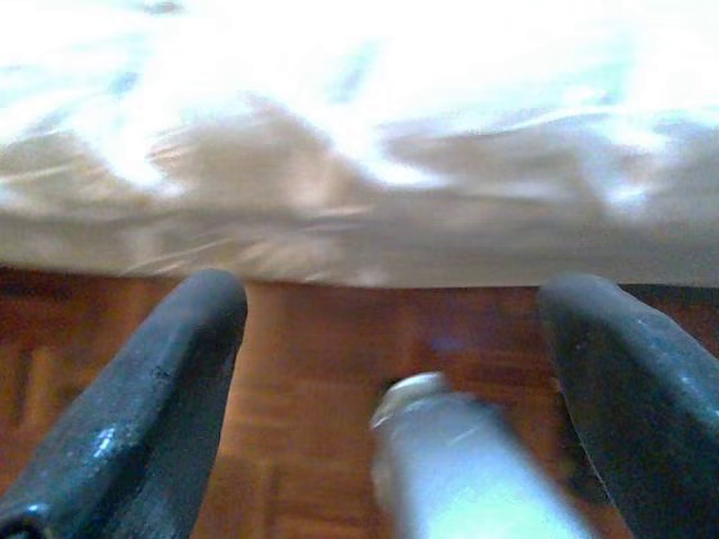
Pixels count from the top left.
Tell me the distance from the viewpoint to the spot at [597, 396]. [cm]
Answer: 8.0 centimetres
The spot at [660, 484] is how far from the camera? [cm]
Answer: 6.4 centimetres
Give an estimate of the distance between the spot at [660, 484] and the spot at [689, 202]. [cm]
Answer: 23.1 centimetres
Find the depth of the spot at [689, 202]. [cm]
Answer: 24.0 centimetres
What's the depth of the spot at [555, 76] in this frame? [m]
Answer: 0.232 metres
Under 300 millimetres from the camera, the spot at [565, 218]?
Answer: yes
